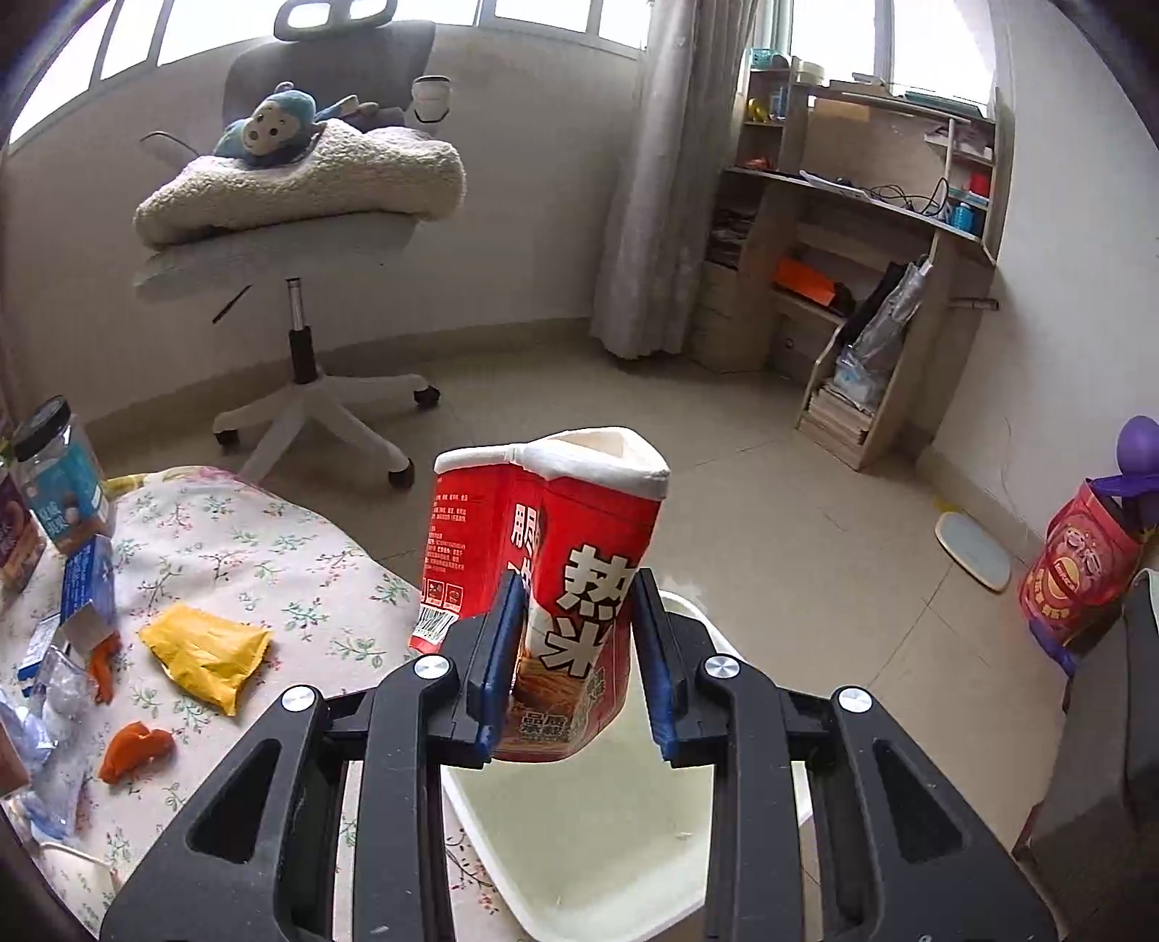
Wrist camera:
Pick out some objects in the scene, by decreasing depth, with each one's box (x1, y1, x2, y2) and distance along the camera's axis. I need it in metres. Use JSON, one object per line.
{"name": "wooden desk", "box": [691, 168, 993, 469], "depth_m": 1.371}
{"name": "clear plastic bag", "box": [833, 346, 890, 410], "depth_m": 1.001}
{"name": "white fleece cushion", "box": [134, 120, 466, 249], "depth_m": 0.419}
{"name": "red gift bag", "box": [410, 428, 669, 762], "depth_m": 0.087}

